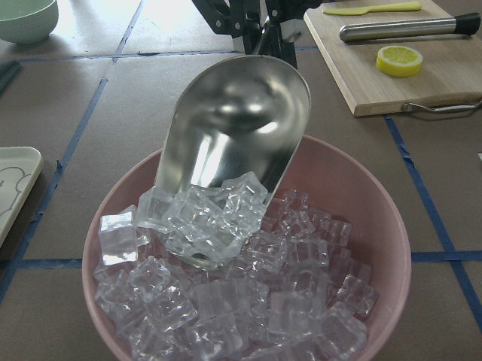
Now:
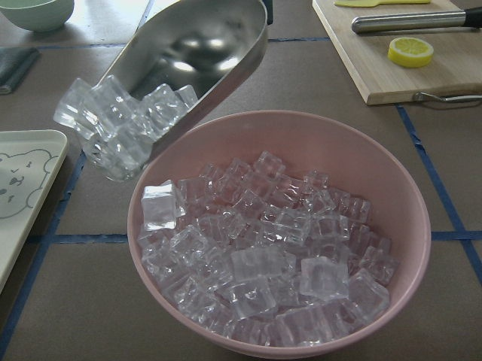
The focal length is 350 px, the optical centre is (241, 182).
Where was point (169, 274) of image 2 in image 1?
[127, 310]
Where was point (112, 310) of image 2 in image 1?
[77, 342]
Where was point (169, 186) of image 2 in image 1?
[130, 214]
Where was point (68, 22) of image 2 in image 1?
[52, 34]
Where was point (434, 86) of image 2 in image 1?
[424, 96]
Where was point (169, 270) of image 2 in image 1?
[126, 307]
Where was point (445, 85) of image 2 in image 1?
[435, 95]
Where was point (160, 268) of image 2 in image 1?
[116, 305]
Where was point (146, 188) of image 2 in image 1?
[103, 218]
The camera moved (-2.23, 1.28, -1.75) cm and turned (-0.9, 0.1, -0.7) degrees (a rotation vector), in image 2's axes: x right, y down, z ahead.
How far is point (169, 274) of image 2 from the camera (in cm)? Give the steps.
In image 1: (127, 310)
Lens distortion: small
With the camera's turn undone = (127, 310) rotated by (0.9, -0.1, 0.7) degrees = (125, 302)
Disparity in x = 125 - 169 = -44 px
Pixels from centre = 125 - 241 = -116 px
Depth = (focal length * move right - pixels from centre * move ahead) / disparity = (350 * (-2.23) - (-116) * (-1.75)) / (-44) = (-780.5 - 203) / (-44) = -983.5 / (-44) = 22.4 cm
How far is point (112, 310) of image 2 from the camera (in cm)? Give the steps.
In image 1: (77, 342)
Lens distortion: small
With the camera's turn undone = (77, 342) rotated by (0.9, -0.1, 0.7) degrees = (76, 334)
Disparity in x = 76 - 112 = -36 px
Pixels from centre = 76 - 241 = -165 px
Depth = (focal length * move right - pixels from centre * move ahead) / disparity = (350 * (-2.23) - (-165) * (-1.75)) / (-36) = (-780.5 - 288.75) / (-36) = -1069.25 / (-36) = 29.7 cm
